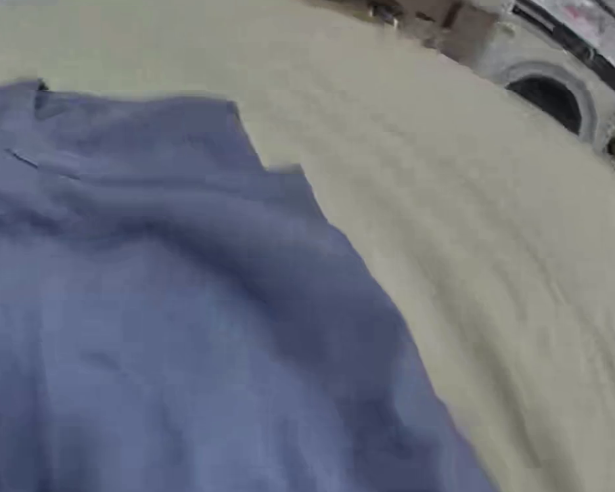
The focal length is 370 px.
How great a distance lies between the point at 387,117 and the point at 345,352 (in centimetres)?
22.6

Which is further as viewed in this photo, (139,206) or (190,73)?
(190,73)

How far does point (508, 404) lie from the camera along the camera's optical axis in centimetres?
14.4

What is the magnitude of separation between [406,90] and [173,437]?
39.6 cm

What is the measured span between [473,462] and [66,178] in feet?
0.671

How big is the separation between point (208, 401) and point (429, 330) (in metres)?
0.096

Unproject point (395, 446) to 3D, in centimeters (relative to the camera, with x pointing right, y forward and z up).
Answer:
(3.7, 12.6, -7.3)

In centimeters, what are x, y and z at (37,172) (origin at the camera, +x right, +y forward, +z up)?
(-12.0, 14.2, 4.2)

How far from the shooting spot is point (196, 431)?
112 millimetres

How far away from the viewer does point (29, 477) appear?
68 mm

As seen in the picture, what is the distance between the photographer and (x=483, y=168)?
0.310 meters

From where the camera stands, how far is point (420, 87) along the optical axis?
427 mm

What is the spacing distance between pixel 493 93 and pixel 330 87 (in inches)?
18.92

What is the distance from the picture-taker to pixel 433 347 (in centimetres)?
14.9

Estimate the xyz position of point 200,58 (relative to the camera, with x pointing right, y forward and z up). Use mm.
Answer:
(-79, 287, 161)

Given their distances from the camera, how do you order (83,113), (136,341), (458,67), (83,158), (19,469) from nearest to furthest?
(19,469)
(136,341)
(83,158)
(83,113)
(458,67)

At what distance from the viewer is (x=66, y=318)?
120 millimetres

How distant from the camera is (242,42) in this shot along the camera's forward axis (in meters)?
0.349

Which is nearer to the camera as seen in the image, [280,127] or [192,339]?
[192,339]

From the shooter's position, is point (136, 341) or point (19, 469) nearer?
point (19, 469)

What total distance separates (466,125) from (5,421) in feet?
1.445

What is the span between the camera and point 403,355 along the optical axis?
0.156m

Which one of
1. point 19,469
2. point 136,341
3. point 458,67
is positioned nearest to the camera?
point 19,469
